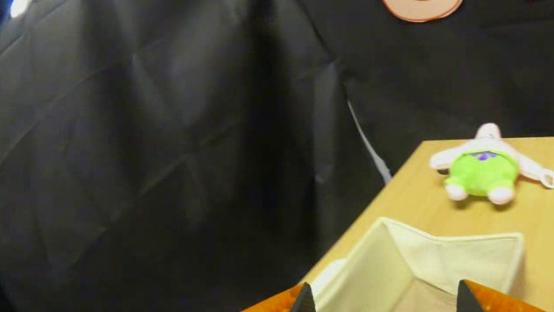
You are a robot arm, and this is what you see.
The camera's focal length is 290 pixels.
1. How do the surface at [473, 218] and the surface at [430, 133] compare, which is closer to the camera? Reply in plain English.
Looks like the surface at [473, 218].
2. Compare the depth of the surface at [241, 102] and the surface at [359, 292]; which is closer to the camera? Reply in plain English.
The nearer one is the surface at [359, 292].
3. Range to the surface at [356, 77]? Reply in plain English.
About 100.7 centimeters.
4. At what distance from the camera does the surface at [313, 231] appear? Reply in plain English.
The surface at [313, 231] sits about 99.5 centimeters away.
